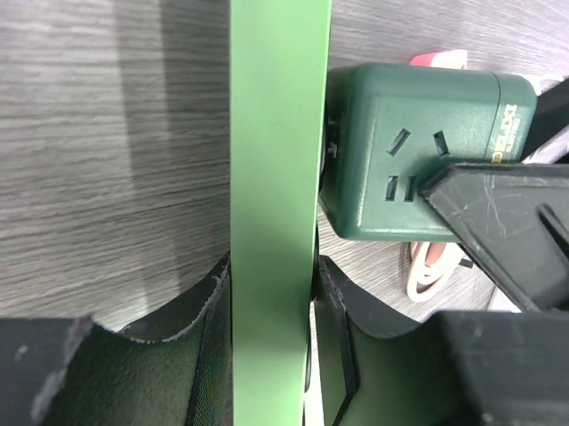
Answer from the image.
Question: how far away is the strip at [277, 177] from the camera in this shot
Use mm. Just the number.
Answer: 111

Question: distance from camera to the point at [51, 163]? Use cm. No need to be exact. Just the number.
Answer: 11

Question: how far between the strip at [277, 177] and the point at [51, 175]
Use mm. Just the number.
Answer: 73

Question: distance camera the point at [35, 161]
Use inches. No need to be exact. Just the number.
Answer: 4

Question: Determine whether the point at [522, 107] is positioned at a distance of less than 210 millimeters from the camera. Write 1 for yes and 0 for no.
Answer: 1

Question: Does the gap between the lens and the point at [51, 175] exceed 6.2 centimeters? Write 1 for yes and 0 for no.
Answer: 1

